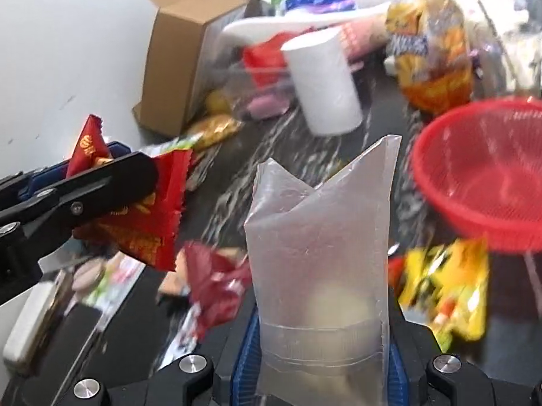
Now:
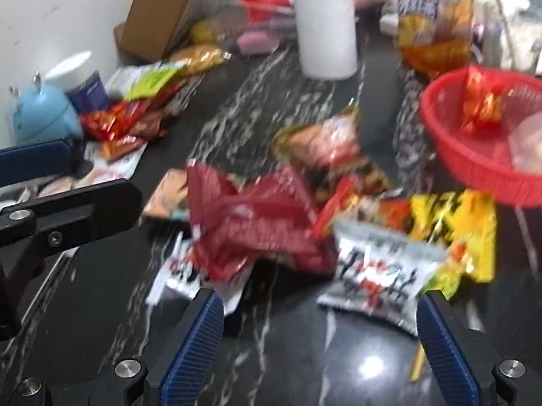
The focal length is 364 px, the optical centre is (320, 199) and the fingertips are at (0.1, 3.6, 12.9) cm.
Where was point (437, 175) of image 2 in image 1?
[438, 224]
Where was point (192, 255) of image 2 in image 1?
[196, 330]
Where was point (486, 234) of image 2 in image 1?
[479, 285]
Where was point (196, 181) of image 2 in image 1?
[192, 260]
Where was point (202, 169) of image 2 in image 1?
[198, 250]
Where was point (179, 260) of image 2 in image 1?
[187, 334]
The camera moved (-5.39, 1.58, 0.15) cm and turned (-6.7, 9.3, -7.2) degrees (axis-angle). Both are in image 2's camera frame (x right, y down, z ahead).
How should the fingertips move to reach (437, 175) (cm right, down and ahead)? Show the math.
In image 1: (438, 224)
Lens distortion: small
With the camera's turn undone = (438, 224) rotated by (6.7, -9.3, 7.2) degrees = (374, 192)
Parallax in x = 374 - 437 = -63 px
Pixels from centre = 374 - 320 = 54 px
Depth = (focal length · move right - pixels from centre · move ahead) / parallax = (364 · (-5.39) - 54 · 0.15) / (-63) = (-1961.96 - 8.1) / (-63) = -1970.06 / (-63) = 31.3 cm
Right of the camera ≈ 10.5 cm
Down from the camera ≈ -2.1 cm
From the fingertips = (right, down, depth) - fingertips = (10.5, -2.1, 31.3) - (0.1, 3.6, 12.9) = (10.4, -5.7, 18.4) cm
Between the fingers? no
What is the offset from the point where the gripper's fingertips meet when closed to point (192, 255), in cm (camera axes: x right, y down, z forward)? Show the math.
In image 1: (196, 330)
Lens distortion: too large to triangulate
Estimated depth ≈ 23.5 cm
Right of the camera ≈ -8.7 cm
Down from the camera ≈ 3.8 cm
From the fingertips = (right, down, depth) - fingertips = (-8.7, 3.8, 23.5) - (0.1, 3.6, 12.9) = (-8.8, 0.2, 10.6) cm
Between the fingers? no
